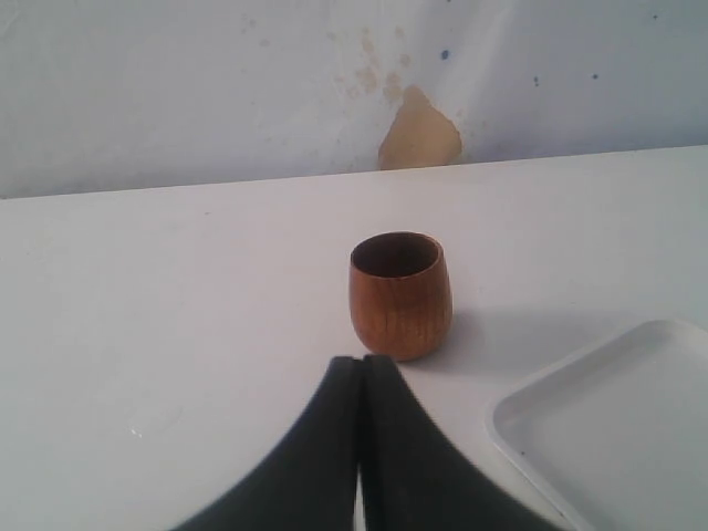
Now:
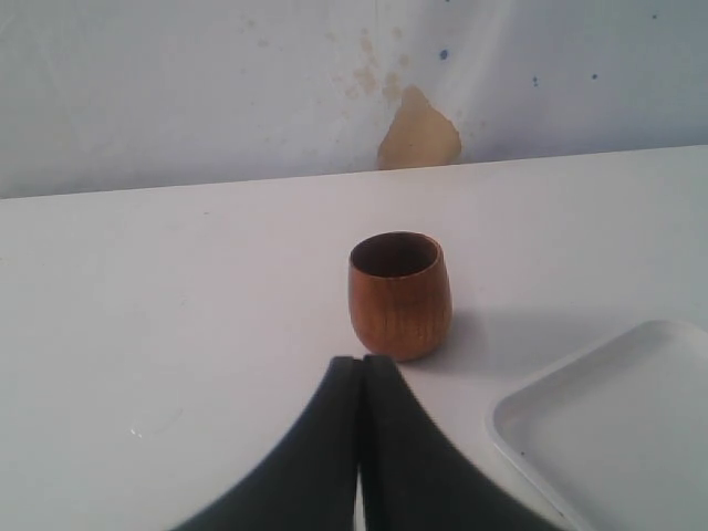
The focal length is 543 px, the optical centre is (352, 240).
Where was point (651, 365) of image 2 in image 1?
[651, 365]
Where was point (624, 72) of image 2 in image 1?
[625, 72]
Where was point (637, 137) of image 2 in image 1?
[638, 137]
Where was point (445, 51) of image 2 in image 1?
[446, 51]
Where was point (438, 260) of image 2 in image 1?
[439, 260]
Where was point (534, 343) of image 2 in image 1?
[535, 343]
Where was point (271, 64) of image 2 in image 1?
[272, 64]
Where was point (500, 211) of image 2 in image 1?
[501, 211]
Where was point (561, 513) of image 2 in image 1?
[561, 513]
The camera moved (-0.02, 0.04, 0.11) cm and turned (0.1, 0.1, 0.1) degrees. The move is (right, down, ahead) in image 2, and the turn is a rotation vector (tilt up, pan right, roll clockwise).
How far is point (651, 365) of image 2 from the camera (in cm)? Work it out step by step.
In image 1: (651, 365)
Lens distortion: small
Corrected for the turn = (651, 365) rotated by (-0.1, -0.1, -0.1) degrees = (650, 365)
Disparity in x = 650 - 651 = -1 px, too small to triangulate
Depth ~ 36.2 cm
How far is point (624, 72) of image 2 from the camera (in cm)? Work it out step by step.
In image 1: (625, 72)
Lens distortion: small
Corrected for the turn = (625, 72) rotated by (-0.1, -0.1, -0.1) degrees = (623, 73)
Disparity in x = 623 - 624 = -1 px, too small to triangulate
Depth ~ 64.3 cm
